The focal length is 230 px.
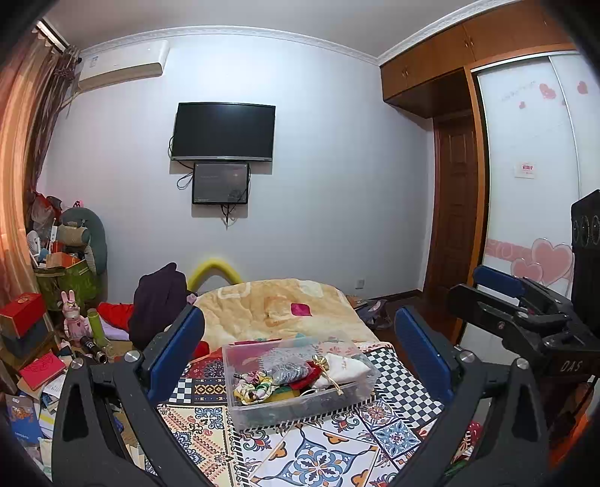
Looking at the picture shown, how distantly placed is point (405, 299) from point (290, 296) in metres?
1.82

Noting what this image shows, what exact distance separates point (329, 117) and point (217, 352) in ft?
6.00

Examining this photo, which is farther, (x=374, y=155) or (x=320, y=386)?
(x=374, y=155)

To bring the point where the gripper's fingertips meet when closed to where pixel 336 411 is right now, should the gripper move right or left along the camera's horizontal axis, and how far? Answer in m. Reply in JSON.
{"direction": "right", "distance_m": 0.064}

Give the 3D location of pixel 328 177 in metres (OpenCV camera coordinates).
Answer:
(0.226, -0.519, 1.806)

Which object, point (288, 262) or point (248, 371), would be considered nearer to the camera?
point (248, 371)

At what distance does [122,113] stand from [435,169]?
298.6cm

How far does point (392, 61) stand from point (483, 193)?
5.141 feet

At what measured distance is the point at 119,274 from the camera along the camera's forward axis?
1374mm

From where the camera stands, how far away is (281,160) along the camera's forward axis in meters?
1.66

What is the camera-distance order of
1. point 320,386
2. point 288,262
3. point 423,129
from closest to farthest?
point 320,386, point 288,262, point 423,129

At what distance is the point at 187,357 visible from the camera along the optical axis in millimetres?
95

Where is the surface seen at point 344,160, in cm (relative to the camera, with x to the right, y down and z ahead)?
(36.9, -67.9, 182.6)

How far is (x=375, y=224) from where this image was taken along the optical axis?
2035 mm

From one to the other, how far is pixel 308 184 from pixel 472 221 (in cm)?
153.9

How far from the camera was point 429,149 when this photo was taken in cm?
211.6

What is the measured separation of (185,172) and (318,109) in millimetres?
1155

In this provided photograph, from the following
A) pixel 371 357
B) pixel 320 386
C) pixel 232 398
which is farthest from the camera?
pixel 371 357

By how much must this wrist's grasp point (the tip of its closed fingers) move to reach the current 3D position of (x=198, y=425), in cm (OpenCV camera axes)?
(-17.1, 27.3, 13.6)

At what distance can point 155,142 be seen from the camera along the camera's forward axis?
132.2 cm

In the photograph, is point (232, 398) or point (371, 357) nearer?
point (232, 398)

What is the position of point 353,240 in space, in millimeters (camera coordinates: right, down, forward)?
(464, -12, 1984)

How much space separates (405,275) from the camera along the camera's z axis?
230.1 cm

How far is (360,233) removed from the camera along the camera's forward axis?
2.00 m

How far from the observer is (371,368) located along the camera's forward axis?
35.4 centimetres

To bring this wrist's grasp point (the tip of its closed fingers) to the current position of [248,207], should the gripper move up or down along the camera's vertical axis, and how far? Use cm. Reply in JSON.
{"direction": "up", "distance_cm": 28.8}

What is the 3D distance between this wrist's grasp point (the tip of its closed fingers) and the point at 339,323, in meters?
0.82
